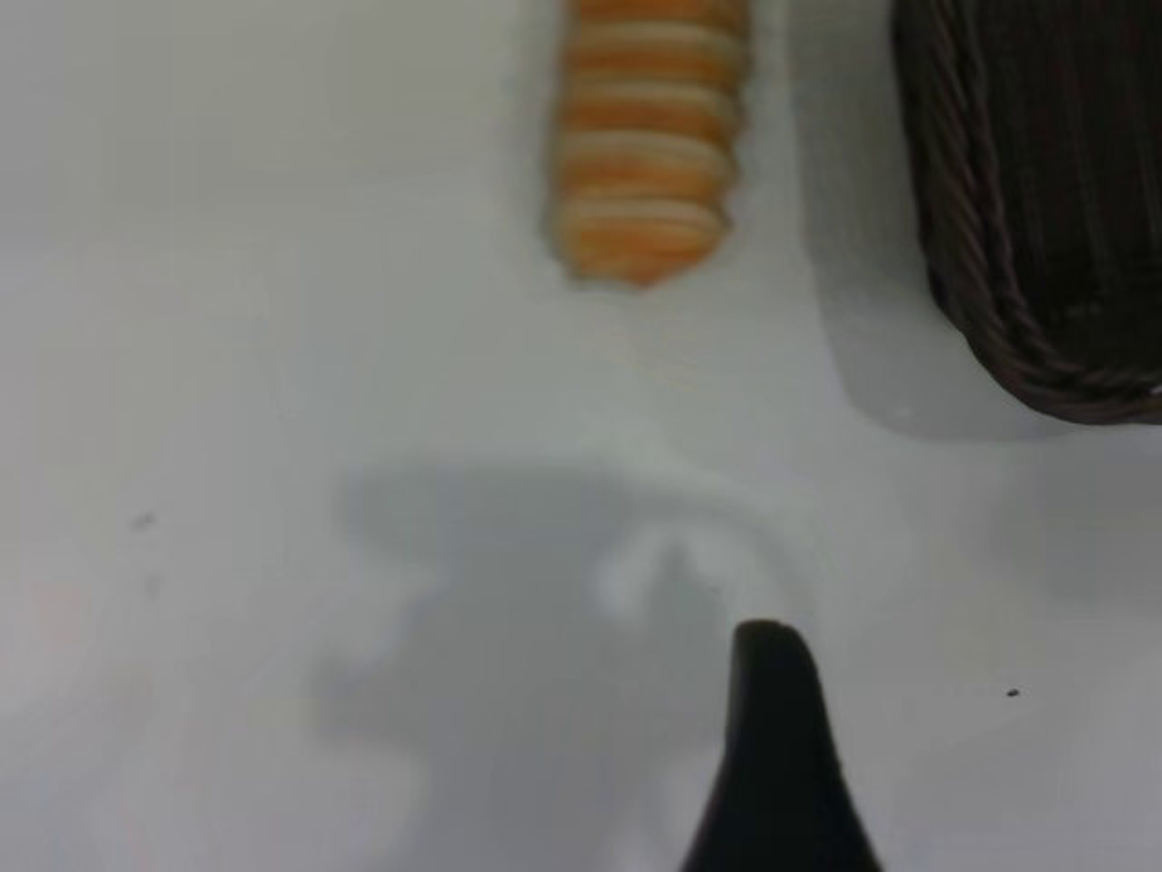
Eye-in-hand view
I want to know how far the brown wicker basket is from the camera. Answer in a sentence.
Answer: From the viewpoint of this photo, the brown wicker basket is 39.3 cm away.
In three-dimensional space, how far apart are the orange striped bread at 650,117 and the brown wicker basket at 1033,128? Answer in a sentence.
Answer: The direct distance between the orange striped bread at 650,117 and the brown wicker basket at 1033,128 works out to 14.1 cm.
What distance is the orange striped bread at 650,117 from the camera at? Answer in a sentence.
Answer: Relative to the camera, the orange striped bread at 650,117 sits at a depth of 35.6 cm.
